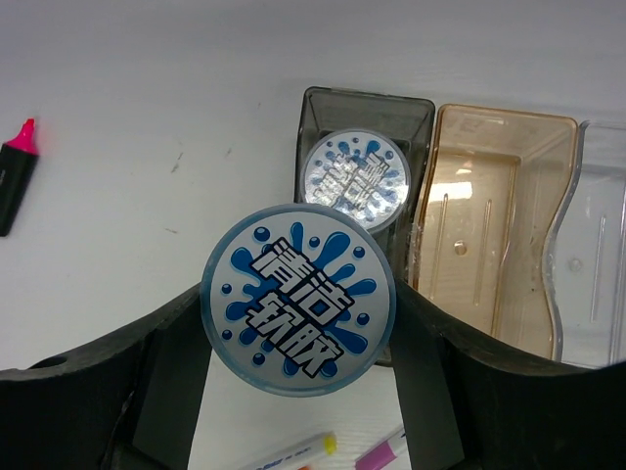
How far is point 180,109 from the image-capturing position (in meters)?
0.312

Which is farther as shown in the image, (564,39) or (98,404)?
(564,39)

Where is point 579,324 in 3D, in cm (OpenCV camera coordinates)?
(18.9, 6.2, 27.3)

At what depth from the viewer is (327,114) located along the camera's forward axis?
23.4cm

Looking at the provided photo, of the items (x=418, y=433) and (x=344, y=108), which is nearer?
(x=418, y=433)

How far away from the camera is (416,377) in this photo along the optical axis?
10.2cm

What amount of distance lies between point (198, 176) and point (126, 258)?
8.6 cm

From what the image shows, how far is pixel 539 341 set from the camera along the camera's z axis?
0.220 meters

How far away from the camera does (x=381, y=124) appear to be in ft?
0.747

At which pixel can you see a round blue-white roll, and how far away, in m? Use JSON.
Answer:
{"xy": [297, 299], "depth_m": 0.115}

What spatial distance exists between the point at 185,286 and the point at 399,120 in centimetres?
19.7

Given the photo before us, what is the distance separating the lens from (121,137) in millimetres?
314

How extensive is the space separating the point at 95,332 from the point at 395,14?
346 millimetres

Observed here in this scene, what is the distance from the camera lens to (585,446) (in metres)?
0.043

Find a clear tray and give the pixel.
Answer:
[602, 294]

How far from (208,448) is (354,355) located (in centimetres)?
23.0

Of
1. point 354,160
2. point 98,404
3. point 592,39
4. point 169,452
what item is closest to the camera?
point 98,404

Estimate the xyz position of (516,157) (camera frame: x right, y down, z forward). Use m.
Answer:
(0.149, -0.060, 0.283)

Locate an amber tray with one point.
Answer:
(561, 246)

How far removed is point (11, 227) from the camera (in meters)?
0.314
